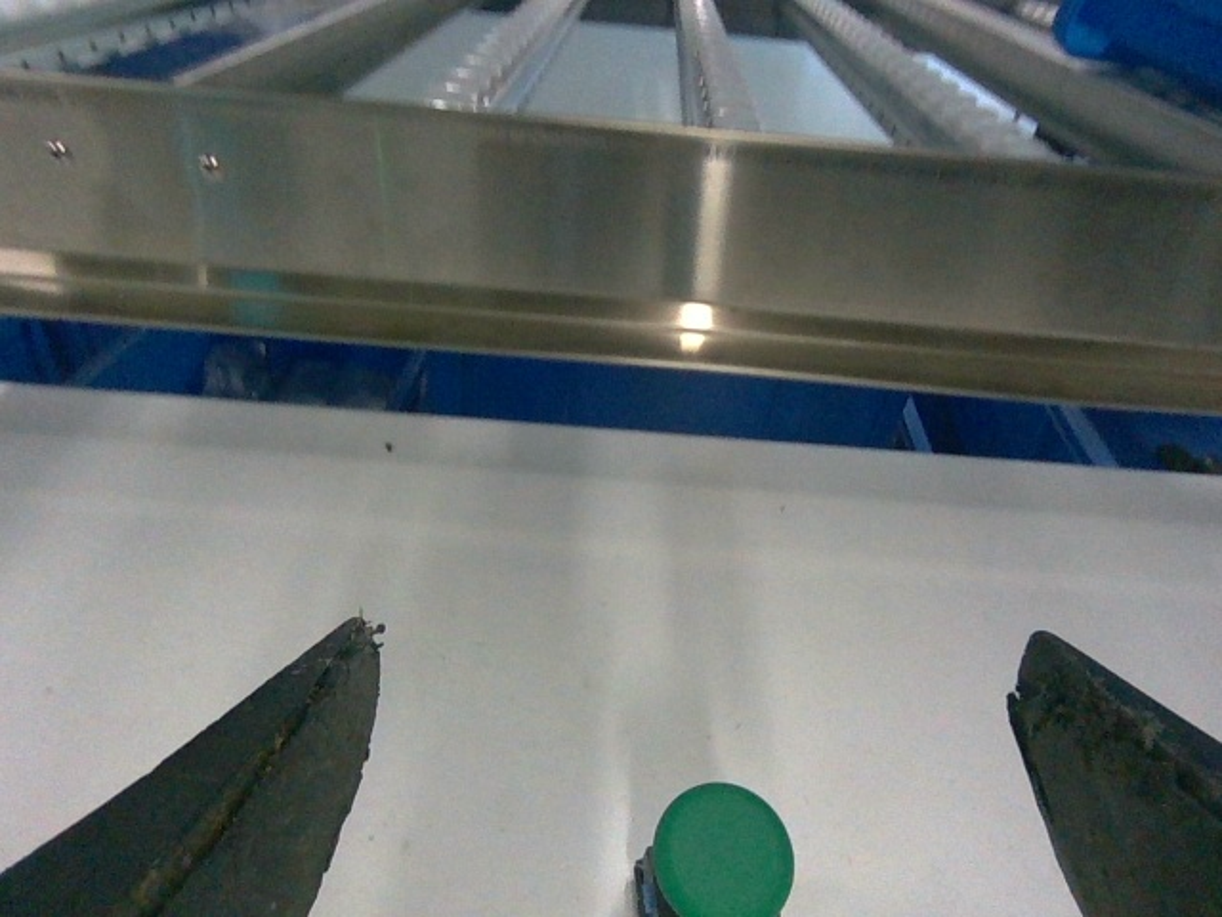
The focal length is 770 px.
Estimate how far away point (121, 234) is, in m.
0.303
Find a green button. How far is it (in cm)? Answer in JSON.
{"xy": [724, 853], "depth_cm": 19.9}
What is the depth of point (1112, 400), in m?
0.340
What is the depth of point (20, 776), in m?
0.275
